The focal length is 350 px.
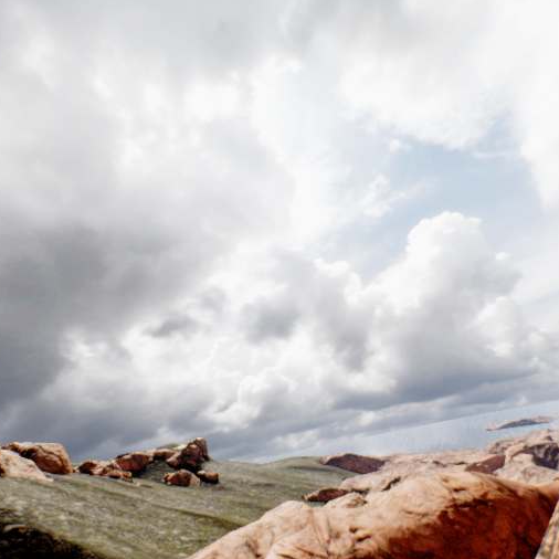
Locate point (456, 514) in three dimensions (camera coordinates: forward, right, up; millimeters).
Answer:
(14435, 7814, -10313)

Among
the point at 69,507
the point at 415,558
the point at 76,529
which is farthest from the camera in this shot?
the point at 69,507

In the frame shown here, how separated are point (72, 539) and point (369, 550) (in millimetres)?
25270

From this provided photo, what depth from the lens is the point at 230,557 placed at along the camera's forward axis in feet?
52.6

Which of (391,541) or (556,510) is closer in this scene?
(556,510)

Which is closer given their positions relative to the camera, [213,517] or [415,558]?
[415,558]

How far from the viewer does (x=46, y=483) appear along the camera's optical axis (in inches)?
2244

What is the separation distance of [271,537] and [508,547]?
416 inches

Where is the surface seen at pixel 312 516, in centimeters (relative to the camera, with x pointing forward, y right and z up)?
(1802, 182, -1263)

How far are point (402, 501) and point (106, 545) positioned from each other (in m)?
26.2

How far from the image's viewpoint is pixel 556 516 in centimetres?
963

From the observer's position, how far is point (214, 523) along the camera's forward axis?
56741 mm

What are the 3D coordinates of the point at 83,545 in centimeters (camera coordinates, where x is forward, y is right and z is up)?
(2703, -1479, -2041)

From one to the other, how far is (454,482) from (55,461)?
74.9 meters

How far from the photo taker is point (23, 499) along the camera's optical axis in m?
32.1

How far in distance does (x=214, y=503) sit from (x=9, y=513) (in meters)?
52.7

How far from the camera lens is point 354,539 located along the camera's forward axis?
50.6 ft

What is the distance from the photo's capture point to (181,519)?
183 feet

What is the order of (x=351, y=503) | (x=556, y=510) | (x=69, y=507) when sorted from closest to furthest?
(x=556, y=510) < (x=69, y=507) < (x=351, y=503)

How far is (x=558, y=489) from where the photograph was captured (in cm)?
1572

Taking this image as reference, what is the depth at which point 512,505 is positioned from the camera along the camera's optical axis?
14.4m

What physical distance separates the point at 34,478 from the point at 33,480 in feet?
3.68

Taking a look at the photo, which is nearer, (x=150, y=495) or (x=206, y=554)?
(x=206, y=554)
